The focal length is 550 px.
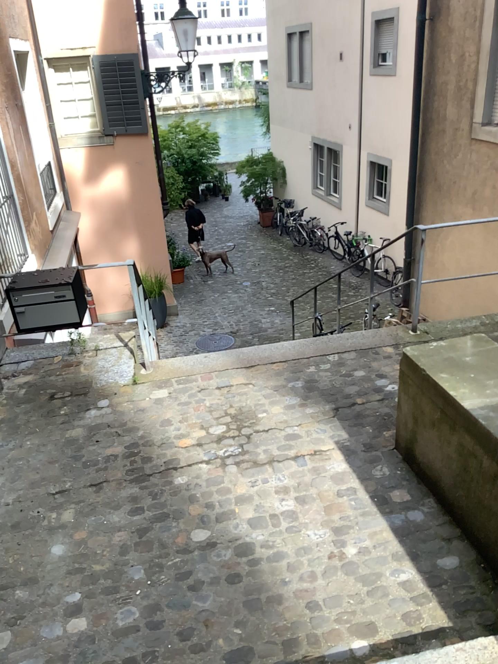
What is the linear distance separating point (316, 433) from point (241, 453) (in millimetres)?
495

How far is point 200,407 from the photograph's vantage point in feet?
12.3

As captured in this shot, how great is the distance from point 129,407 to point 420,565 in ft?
6.99

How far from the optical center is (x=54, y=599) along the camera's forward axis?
243 cm

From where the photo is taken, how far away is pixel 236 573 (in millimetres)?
2500

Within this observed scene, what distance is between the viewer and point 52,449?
134 inches

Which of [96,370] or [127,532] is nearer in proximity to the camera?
[127,532]

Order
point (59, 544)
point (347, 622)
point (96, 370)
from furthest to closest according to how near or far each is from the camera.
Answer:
point (96, 370)
point (59, 544)
point (347, 622)

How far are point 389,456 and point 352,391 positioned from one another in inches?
28.4

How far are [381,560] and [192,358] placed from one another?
2286 mm

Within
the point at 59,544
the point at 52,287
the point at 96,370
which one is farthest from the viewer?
the point at 96,370

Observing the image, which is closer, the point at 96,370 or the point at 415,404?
the point at 415,404

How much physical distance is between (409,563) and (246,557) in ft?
2.45

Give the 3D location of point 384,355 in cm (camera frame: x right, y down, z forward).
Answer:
(106, 24, 426)

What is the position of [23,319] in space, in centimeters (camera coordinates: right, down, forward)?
(-147, -4, 359)

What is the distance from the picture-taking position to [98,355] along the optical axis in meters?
4.47

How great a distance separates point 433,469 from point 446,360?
22.3 inches

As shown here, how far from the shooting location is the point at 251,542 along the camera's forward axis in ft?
8.71

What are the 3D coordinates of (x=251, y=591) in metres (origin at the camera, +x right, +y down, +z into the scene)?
(0.02, 1.17, 2.41)

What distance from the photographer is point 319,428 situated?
345 centimetres

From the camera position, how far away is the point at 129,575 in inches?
99.1

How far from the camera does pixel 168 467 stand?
320 centimetres

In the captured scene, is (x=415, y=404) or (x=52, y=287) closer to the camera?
(x=415, y=404)
